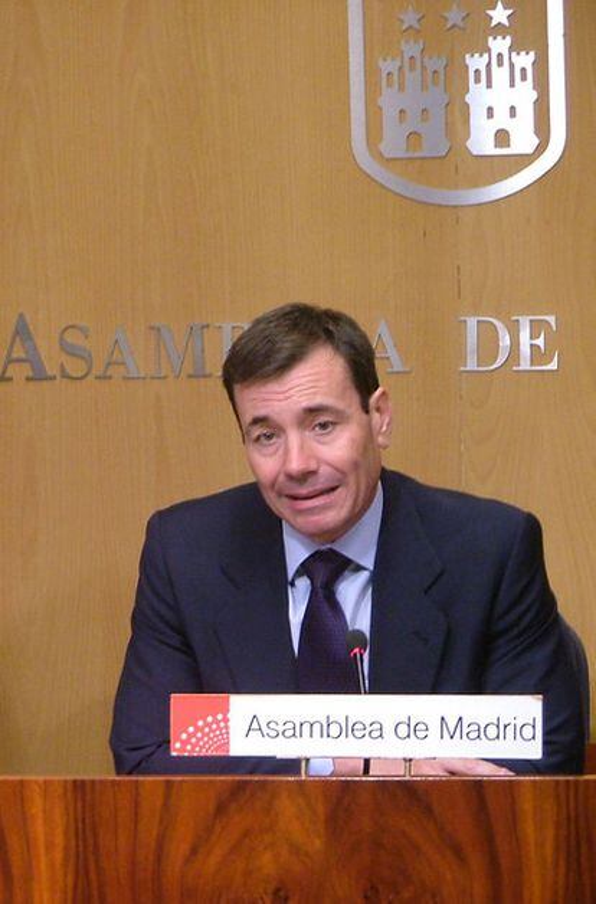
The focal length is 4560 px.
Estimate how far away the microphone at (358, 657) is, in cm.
454.0
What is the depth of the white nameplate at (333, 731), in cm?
434.3
